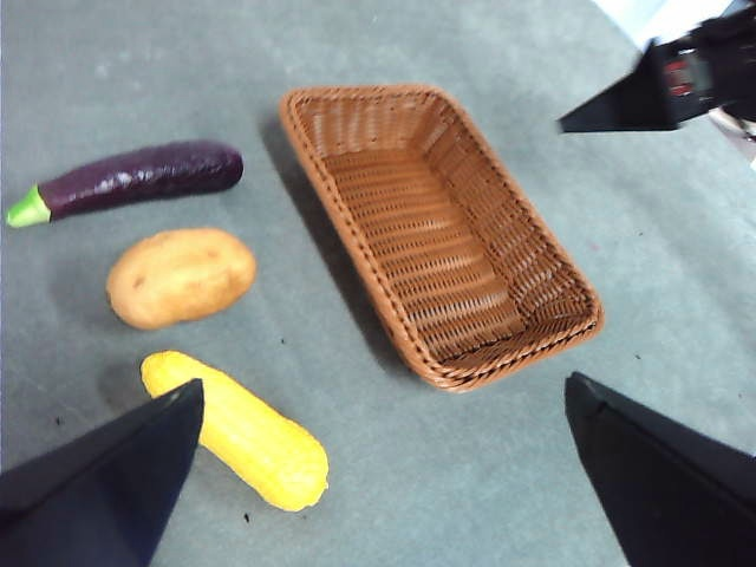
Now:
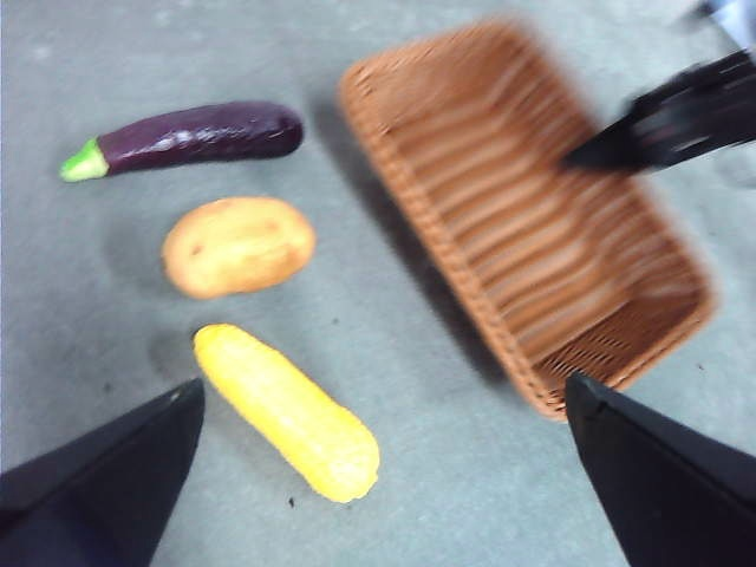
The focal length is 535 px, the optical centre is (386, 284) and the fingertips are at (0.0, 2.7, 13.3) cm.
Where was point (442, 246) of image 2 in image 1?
[374, 262]
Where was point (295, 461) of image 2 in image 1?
[247, 475]
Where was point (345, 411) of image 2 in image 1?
[294, 425]
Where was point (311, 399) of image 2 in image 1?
[258, 415]
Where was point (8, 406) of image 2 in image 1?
out of view
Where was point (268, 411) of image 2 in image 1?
[217, 430]
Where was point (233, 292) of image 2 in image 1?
[178, 320]
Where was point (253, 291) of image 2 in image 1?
[198, 318]
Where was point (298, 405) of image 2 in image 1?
[245, 420]
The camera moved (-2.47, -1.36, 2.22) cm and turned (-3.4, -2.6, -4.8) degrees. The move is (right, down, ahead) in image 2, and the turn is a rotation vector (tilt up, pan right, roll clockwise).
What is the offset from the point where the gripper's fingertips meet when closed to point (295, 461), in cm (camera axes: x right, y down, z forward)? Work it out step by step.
Same point in image 1: (247, 475)
Lens distortion: small
Without the rotation = (247, 475) rotated by (3.4, 2.6, 4.8) degrees = (261, 427)
Shift in x = 261 - 295 = -34 px
Pixels from centre = 261 - 386 = -125 px
Depth = (focal length * move right - pixels from centre * move ahead) / shift = (535 * (-2.47) - (-125) * 2.22) / (-34) = (-1321.45 - (-277.5)) / (-34) = -1043.95 / (-34) = 30.7 cm
Right of the camera = (x - centre x) * depth / focal length = (295 - 386) * 30.7 / 535 = -5.2 cm
Down from the camera = (y - centre y) * depth / focal length = (461 - 284) * 30.7 / 535 = 10.2 cm
From the fingertips = (right, down, depth) - fingertips = (-5.2, 10.2, 30.7) - (0.0, 2.7, 13.3) = (-5.2, 7.5, 17.4) cm
Is that point where the fingertips would close? no
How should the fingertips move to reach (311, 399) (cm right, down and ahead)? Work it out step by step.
Same point in image 1: (258, 415)
Lens distortion: small
Without the rotation = (258, 415) rotated by (3.4, 2.6, 4.8) degrees = (276, 371)
Shift in x = 276 - 311 = -35 px
Pixels from centre = 276 - 386 = -110 px
Depth = (focal length * move right - pixels from centre * move ahead) / shift = (535 * (-2.47) - (-110) * 2.22) / (-35) = (-1321.45 - (-244.2)) / (-35) = -1077.25 / (-35) = 30.8 cm
Right of the camera = (x - centre x) * depth / focal length = (311 - 386) * 30.8 / 535 = -4.3 cm
Down from the camera = (y - centre y) * depth / focal length = (399 - 284) * 30.8 / 535 = 6.6 cm
From the fingertips = (right, down, depth) - fingertips = (-4.3, 6.6, 30.8) - (0.0, 2.7, 13.3) = (-4.3, 3.9, 17.5) cm
Is that point where the fingertips would close? no
